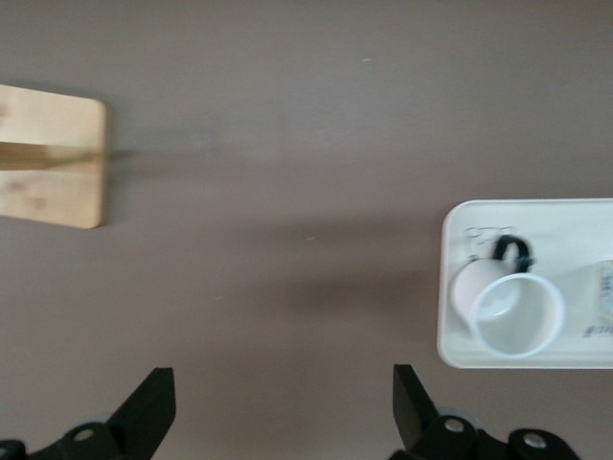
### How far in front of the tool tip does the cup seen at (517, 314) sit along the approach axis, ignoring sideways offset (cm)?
30.1

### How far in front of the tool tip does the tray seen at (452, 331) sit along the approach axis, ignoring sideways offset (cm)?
30.9

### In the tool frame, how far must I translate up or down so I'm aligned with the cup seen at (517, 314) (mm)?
down by 67

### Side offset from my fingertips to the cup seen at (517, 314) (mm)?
right by 275

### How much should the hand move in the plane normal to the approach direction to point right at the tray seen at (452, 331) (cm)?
right by 19.5; down by 9.1

